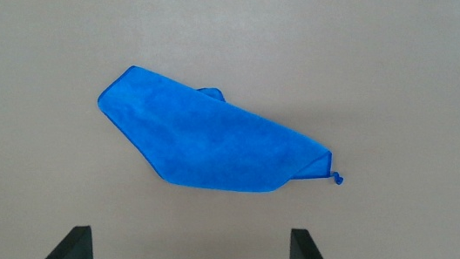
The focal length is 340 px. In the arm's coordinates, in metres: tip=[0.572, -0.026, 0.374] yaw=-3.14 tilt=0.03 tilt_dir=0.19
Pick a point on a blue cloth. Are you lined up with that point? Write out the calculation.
Blue cloth: pixel (198, 139)
Going straight down, the gripper lands at: (214, 122)
Gap right in the picture ~ -0.026 m
Gap up in the picture ~ -0.028 m
Picture right, in the arm's axes = (cos(yaw), sin(yaw)) = (cos(-3.14), sin(-3.14)) = (-1.000, -0.002)
Picture up, in the arm's axes = (-sin(yaw), cos(yaw)) = (0.002, -1.000)
Move = gap right * picture right + gap up * picture up = -0.026 * (-1.000, -0.002) + (-0.028) * (0.002, -1.000) = (0.026, 0.028) m
New position = tip + move = (0.572, -0.026) + (0.026, 0.028) = (0.598, 0.002) m
Distance to move = sqrt(0.026**2 + 0.028**2) = 0.038 m
Lined up (within 0.02 m)? 0.038 >= 0.02, so no
